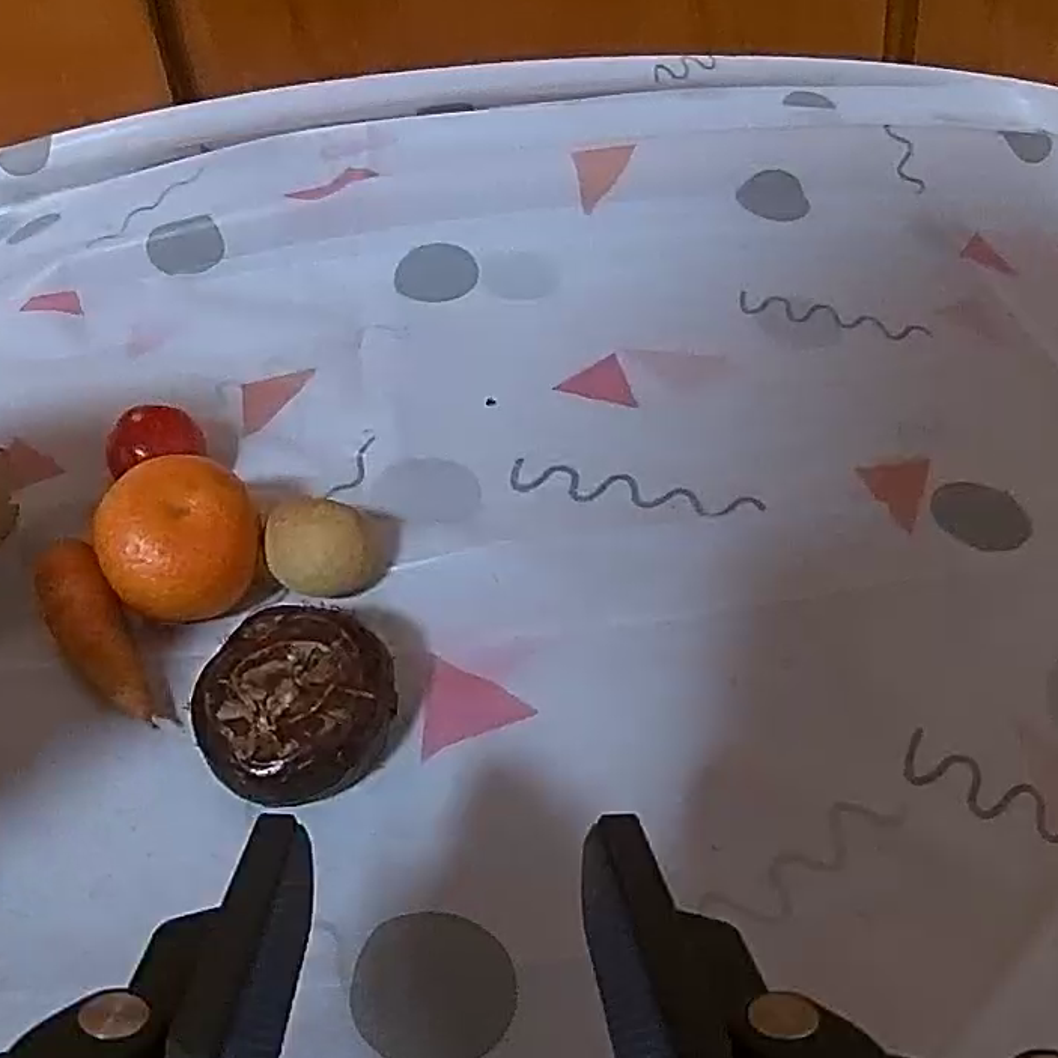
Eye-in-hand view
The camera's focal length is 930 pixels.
For a robot that picked up the patterned cloth at pixel x=936, y=495, which way would it carry it to reach the dark round fruit at pixel x=294, y=706, left or right in the frame?
Answer: Left.
With the gripper camera view in mind, would the dark round fruit at pixel x=294, y=706 be narrower than 2 cm? True or false?
Answer: False.
What camera-frame translation would place the carrot at pixel x=76, y=604 exactly where the patterned cloth at pixel x=936, y=495 is (left/right, up/down, forward/back)? Use cm. A rough figure will do.
Answer: 22 cm right, 3 cm up, 2 cm forward.
In this photo, which way must the patterned cloth at pixel x=936, y=495 travel vertically to reach the dark round fruit at pixel x=294, y=706: up or down?
Answer: Down.
